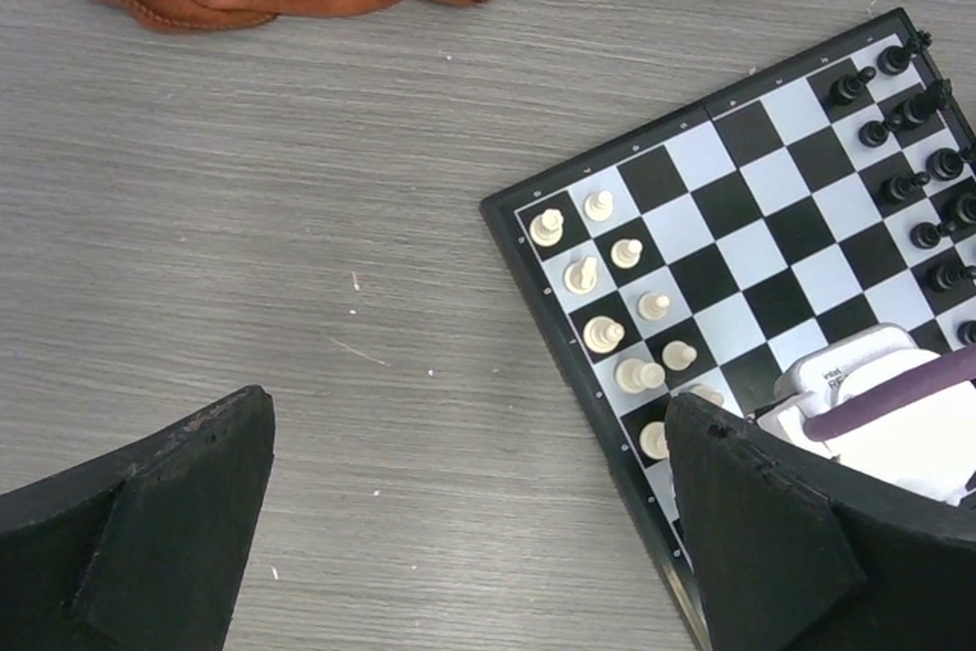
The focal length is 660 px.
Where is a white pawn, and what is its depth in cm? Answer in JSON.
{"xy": [638, 374], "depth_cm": 35.7}
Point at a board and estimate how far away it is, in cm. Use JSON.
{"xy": [786, 266], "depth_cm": 37.3}
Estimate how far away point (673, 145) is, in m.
0.38
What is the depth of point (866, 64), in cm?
38.7
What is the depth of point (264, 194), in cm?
37.8
